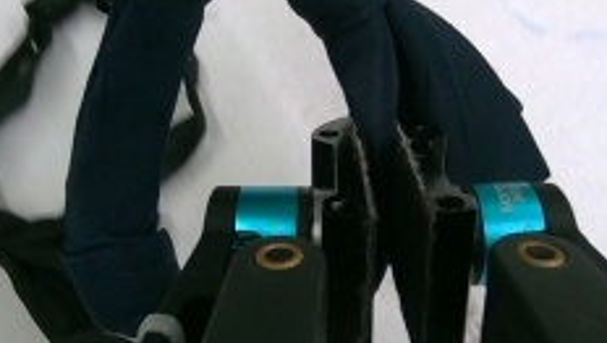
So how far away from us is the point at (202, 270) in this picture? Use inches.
3.0 inches.
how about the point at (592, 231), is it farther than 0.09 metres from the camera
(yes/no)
Yes.
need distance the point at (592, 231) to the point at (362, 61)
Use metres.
0.142 metres.
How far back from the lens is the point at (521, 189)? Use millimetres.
86 millimetres.
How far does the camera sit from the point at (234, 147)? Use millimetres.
200 millimetres.
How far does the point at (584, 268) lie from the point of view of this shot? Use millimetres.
68 millimetres.
